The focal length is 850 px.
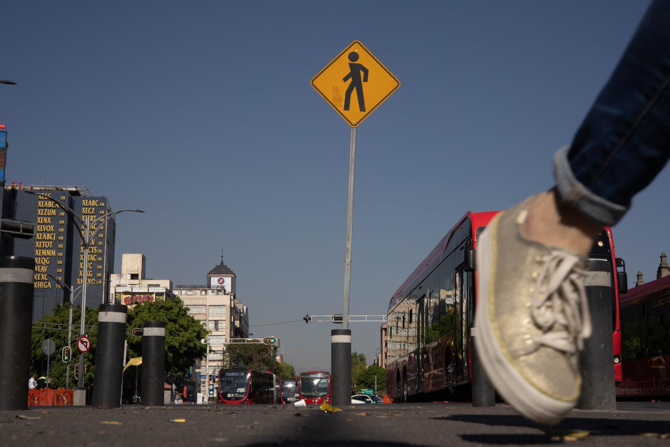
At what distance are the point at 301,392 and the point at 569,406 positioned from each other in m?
51.6

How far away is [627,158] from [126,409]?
636 cm

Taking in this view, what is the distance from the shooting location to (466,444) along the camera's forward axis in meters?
2.69

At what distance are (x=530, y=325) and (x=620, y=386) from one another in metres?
24.5

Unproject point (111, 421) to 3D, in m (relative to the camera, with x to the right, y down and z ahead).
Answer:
(-1.18, 1.04, 4.49)

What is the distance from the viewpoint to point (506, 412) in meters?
5.95

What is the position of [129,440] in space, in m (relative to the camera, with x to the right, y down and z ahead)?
(-0.71, 0.75, 2.97)

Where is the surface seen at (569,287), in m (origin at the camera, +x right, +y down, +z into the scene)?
(0.74, 0.20, 2.69)

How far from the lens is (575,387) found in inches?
105

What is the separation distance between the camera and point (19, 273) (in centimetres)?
725

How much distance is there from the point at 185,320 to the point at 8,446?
212ft

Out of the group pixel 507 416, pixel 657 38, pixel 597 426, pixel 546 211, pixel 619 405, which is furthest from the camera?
pixel 619 405

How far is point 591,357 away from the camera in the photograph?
7750 mm

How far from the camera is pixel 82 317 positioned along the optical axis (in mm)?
33604

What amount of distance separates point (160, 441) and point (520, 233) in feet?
4.60

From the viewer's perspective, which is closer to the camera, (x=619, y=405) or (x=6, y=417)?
(x=6, y=417)

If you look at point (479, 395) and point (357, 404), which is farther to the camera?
point (357, 404)

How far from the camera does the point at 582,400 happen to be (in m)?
7.74

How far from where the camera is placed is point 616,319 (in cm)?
1763

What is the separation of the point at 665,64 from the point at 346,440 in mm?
1577

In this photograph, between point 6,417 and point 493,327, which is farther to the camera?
point 6,417

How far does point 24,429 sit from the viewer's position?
3629 mm

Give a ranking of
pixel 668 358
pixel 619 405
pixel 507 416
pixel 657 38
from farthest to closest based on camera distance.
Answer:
pixel 668 358
pixel 619 405
pixel 507 416
pixel 657 38
